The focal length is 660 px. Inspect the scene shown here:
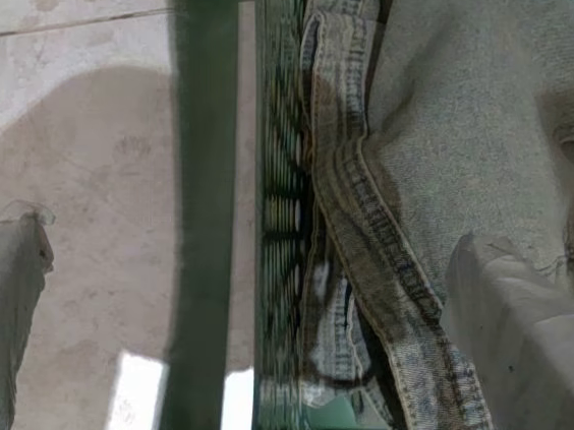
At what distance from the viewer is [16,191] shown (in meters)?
0.437

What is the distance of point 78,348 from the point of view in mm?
443

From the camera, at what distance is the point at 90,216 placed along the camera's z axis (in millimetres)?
445

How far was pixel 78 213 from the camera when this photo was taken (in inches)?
17.49

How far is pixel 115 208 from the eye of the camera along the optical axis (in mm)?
448

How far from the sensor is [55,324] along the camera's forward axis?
0.441 meters

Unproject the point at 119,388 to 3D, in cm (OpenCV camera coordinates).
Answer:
(-11.8, 12.2, 44.5)

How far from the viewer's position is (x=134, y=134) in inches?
17.63

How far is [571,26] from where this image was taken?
0.339m

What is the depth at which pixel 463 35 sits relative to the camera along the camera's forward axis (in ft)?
1.051
